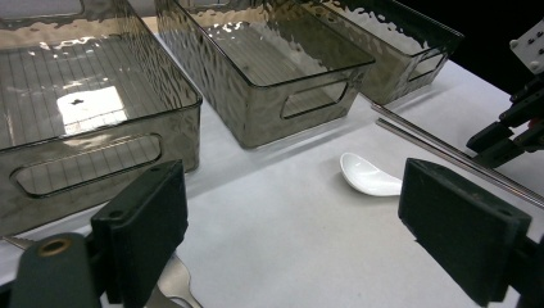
In real life, the white spoon is about 2 inches long.
